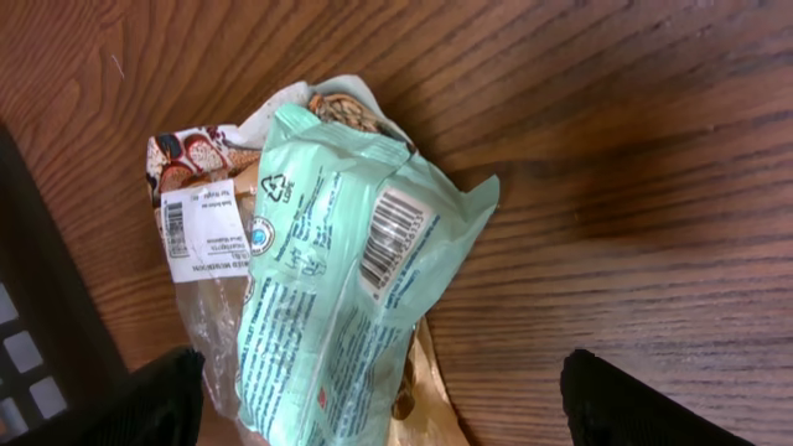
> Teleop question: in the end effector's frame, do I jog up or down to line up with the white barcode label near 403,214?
up
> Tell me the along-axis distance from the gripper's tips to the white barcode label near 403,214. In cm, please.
about 2.7cm
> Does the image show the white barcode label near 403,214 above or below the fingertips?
above
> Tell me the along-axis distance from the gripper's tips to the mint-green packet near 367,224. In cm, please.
about 3.2cm
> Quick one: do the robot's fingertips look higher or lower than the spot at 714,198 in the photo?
lower
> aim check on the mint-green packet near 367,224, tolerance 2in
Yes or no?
yes
